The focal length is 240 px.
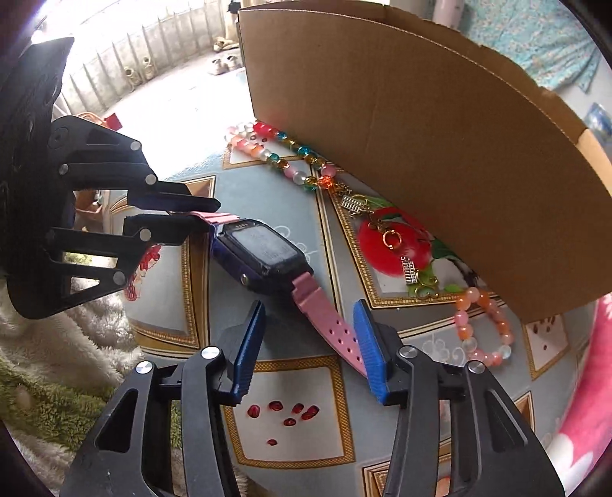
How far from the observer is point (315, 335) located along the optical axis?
11.8 cm

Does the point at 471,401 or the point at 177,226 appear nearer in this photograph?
the point at 471,401

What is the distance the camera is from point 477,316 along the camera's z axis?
116mm

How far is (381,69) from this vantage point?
2.90 inches

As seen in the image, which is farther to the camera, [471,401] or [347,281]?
[347,281]

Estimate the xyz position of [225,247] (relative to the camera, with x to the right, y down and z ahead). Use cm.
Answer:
(-4.3, -0.2, 11.2)

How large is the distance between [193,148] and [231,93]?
7.8 cm

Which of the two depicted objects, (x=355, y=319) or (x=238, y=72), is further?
(x=238, y=72)

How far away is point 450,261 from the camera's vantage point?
0.417ft

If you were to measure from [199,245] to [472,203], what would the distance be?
0.160 metres

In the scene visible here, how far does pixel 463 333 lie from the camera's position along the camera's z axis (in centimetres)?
10.9

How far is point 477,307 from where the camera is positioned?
4.60 inches

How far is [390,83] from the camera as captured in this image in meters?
0.077

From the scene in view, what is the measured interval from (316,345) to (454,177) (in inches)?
4.32

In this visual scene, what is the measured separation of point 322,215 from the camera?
0.473 feet

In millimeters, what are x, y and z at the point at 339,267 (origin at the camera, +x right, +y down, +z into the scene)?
(15, 9, 131)

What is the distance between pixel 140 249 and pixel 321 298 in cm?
10.1
